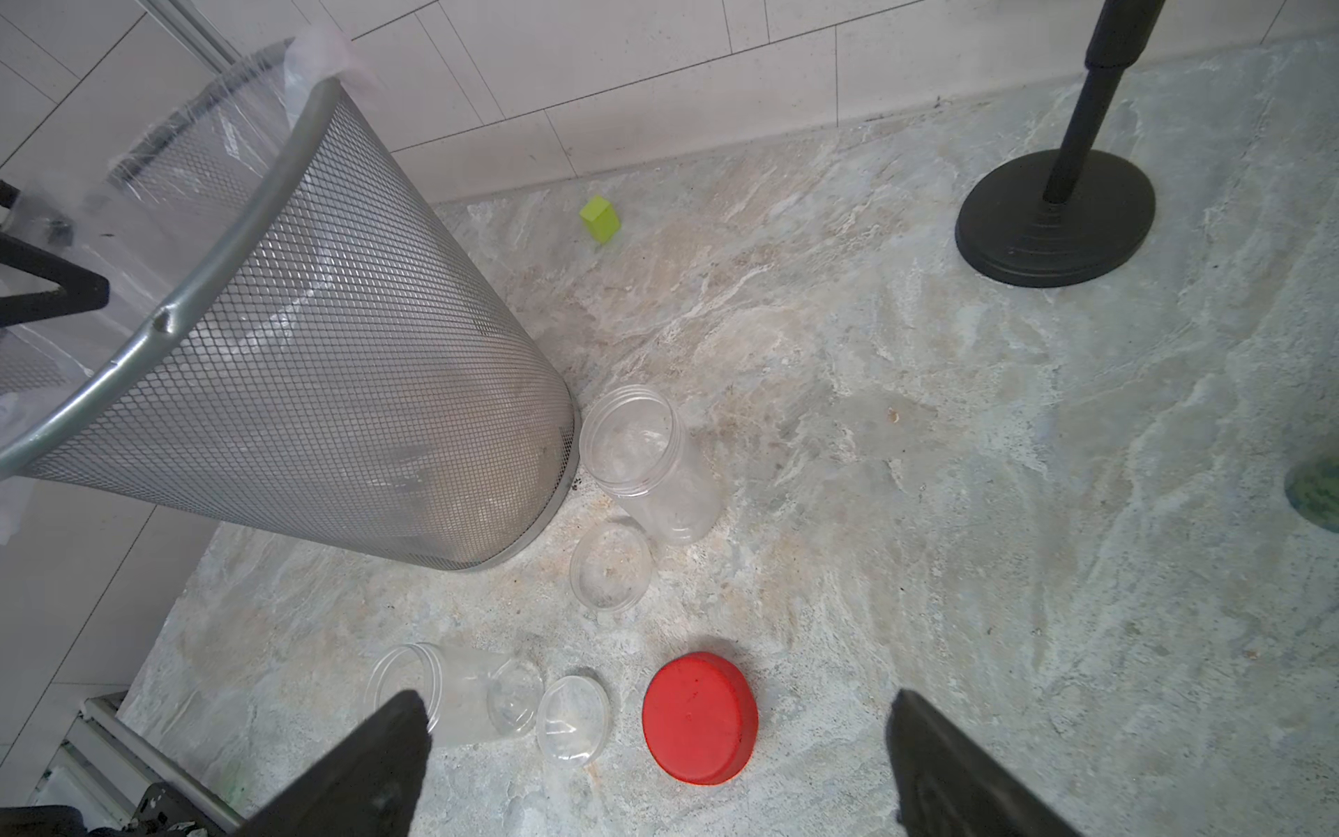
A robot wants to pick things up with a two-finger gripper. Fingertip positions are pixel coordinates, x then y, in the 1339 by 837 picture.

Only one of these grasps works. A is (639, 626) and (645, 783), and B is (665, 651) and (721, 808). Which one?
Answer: B

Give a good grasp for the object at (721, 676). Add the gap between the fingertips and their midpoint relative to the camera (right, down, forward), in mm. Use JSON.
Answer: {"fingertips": [[695, 638], [714, 806]], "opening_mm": 90, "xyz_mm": [36, 166, 306]}

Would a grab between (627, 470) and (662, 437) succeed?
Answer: No

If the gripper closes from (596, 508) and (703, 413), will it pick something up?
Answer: Yes

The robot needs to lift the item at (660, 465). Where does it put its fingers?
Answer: [[600, 505], [693, 411]]

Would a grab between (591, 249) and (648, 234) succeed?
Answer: No

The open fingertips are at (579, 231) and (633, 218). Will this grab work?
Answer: Yes

